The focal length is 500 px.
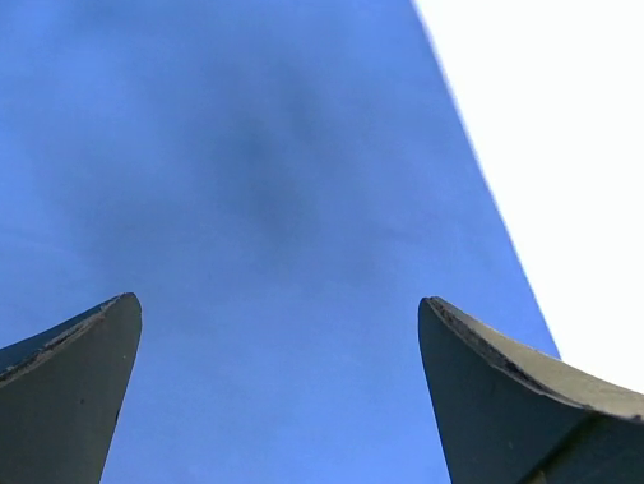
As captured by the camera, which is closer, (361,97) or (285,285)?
(361,97)

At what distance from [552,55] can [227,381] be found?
0.865 ft

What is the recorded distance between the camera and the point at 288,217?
279 millimetres

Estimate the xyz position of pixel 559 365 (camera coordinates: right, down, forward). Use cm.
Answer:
(4.4, 2.3, 9.4)

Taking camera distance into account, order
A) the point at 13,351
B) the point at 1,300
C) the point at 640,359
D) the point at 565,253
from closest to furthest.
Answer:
the point at 13,351
the point at 1,300
the point at 565,253
the point at 640,359

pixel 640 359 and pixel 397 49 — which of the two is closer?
pixel 397 49

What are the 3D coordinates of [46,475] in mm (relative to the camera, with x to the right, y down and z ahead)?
(-53, 45, 92)

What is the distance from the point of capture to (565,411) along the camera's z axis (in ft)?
0.229

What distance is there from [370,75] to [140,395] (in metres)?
0.226

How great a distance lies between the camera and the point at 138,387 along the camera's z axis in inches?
11.56

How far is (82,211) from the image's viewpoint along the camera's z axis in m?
0.256

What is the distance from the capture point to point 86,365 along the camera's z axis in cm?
10.8

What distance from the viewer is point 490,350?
0.100m

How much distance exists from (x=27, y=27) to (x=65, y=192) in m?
0.079

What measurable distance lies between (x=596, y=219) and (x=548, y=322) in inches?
2.85

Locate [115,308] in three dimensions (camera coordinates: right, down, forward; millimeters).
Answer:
(-54, 17, 127)

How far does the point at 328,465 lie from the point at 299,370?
0.079 m

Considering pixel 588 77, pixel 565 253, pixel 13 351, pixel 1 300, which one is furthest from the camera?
pixel 565 253

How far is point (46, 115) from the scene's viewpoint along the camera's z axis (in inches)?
9.41

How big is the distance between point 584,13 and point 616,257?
0.151 metres

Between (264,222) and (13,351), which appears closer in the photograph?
(13,351)

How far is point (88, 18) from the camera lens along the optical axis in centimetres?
23.0

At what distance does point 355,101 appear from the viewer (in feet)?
0.874
